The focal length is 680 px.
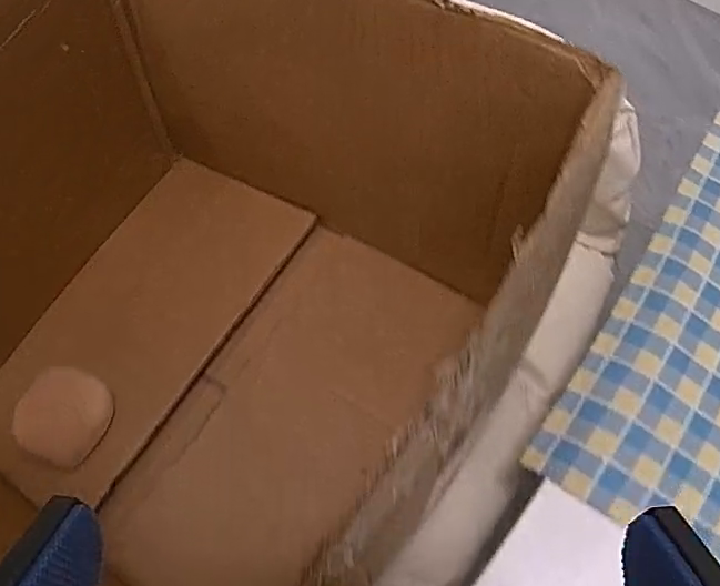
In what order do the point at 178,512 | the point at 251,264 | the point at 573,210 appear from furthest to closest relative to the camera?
1. the point at 251,264
2. the point at 178,512
3. the point at 573,210

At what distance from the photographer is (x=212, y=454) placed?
1.270 ft

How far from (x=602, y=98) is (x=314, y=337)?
24.6 cm

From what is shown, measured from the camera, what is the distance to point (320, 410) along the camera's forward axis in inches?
15.72

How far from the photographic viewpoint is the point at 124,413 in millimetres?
400

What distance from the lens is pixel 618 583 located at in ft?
0.994

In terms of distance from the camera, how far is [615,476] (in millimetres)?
328

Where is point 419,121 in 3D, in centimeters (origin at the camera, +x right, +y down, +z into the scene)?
(2.9, -8.3, 32.6)

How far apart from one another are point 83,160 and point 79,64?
68 mm

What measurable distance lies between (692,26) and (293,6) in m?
1.129

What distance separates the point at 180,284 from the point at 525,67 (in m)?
0.273

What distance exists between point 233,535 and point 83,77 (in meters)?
0.285

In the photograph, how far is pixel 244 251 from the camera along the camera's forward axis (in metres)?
0.452

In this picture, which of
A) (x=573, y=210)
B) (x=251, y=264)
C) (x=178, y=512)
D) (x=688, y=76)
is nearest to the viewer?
(x=573, y=210)

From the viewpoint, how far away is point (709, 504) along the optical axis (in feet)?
1.038

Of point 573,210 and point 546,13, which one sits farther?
point 546,13

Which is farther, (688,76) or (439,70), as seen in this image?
(688,76)

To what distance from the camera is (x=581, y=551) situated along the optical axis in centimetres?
31.3

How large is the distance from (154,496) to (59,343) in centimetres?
13.1

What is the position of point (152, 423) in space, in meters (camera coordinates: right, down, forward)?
(-0.125, 0.078, 0.396)

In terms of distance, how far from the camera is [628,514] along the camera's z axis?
0.318m

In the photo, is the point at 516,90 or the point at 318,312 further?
the point at 318,312

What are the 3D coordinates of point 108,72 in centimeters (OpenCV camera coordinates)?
(-15.7, -13.9, 39.5)
